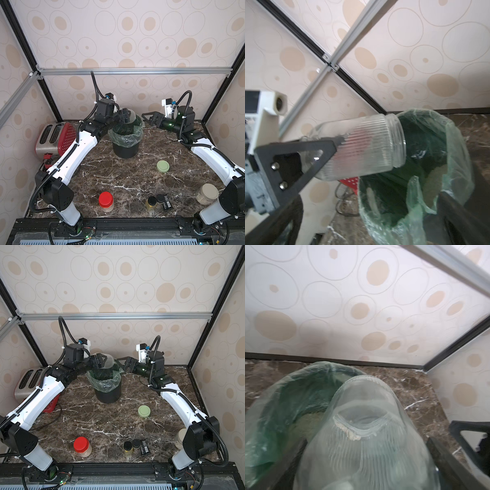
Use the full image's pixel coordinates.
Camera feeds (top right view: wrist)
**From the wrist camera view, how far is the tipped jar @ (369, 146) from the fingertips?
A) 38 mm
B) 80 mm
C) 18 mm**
B

